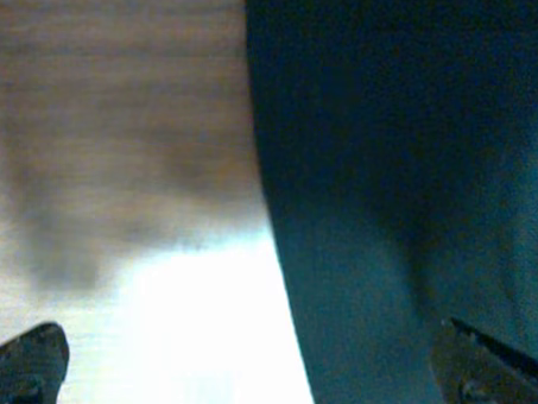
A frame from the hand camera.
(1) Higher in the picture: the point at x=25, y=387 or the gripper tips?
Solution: In the picture, the gripper tips appear higher than the point at x=25, y=387.
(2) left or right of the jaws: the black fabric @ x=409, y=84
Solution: For the black fabric @ x=409, y=84, it's right.
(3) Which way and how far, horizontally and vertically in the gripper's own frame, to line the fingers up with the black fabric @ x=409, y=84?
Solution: It's 0.039 meters to the right and 0.057 meters up.
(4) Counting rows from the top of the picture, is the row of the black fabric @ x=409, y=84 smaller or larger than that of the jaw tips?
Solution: The row number is smaller for the black fabric @ x=409, y=84.
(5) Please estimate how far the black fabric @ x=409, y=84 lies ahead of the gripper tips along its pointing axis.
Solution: That'd be 0.025 meters.
